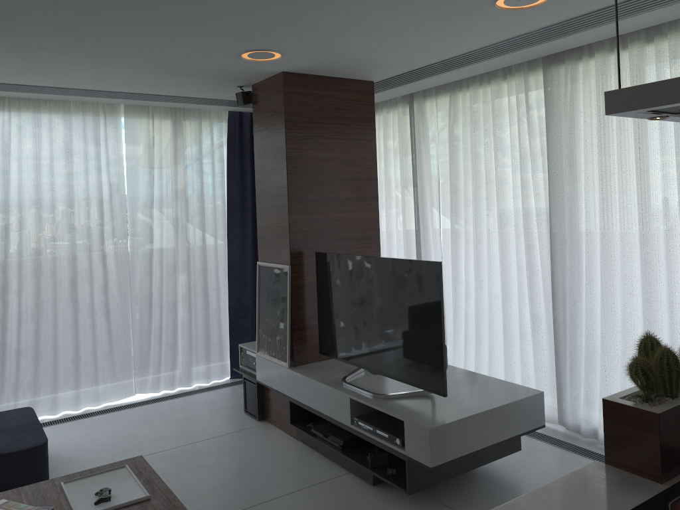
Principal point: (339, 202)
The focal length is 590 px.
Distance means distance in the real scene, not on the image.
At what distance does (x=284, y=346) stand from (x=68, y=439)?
1.72 meters

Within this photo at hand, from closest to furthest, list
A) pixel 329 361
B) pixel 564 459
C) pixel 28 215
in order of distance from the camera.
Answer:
pixel 564 459 → pixel 329 361 → pixel 28 215

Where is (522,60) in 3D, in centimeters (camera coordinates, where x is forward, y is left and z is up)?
(402, -125, 98)

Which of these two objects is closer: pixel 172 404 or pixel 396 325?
pixel 396 325

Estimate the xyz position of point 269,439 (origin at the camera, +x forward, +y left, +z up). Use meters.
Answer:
(4.08, 0.49, -1.65)

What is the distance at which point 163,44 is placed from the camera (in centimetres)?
332

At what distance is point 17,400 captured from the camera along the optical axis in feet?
15.0

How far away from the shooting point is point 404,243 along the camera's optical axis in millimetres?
5295

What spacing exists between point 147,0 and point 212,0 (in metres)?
0.29

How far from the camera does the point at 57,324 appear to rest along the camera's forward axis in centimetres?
474

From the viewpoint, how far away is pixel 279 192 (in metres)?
4.15

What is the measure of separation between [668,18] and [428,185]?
2.29 m

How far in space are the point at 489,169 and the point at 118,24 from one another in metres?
2.83

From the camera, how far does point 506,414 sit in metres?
3.15

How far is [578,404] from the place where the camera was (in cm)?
390

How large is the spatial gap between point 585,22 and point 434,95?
1.87 meters

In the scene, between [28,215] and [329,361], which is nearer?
[329,361]

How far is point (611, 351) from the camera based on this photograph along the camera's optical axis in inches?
145

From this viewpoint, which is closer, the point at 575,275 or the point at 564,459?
the point at 564,459

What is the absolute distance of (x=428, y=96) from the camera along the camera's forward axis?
16.5 ft

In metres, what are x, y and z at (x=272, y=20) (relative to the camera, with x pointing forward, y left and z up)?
(2.97, 0.34, 0.92)

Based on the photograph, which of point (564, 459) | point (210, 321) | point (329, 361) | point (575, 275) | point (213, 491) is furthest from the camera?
point (210, 321)

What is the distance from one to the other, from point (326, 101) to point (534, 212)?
1.69 m
